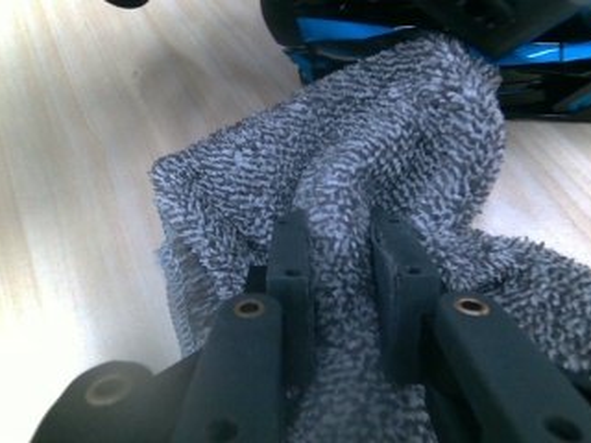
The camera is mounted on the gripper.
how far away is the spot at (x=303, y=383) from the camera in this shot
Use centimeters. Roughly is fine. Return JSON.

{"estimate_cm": 7}

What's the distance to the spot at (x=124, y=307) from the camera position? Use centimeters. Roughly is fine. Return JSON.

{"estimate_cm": 14}

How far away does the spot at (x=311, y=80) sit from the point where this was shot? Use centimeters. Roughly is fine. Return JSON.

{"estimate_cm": 11}

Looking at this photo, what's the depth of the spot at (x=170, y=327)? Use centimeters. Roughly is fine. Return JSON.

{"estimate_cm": 13}

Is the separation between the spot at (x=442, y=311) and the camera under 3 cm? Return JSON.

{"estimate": false}

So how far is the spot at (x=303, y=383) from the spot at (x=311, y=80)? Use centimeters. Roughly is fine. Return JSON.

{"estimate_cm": 8}

